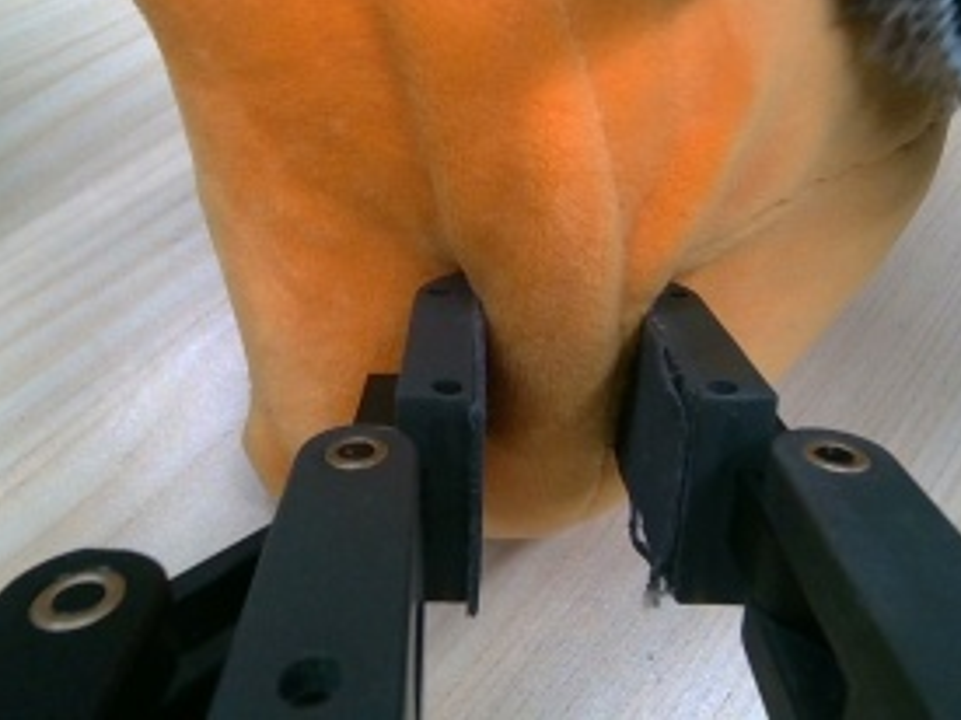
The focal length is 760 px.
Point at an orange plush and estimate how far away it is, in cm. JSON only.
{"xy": [529, 85], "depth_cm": 7.9}
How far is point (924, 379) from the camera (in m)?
0.177
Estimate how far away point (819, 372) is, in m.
0.176
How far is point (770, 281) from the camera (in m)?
0.112
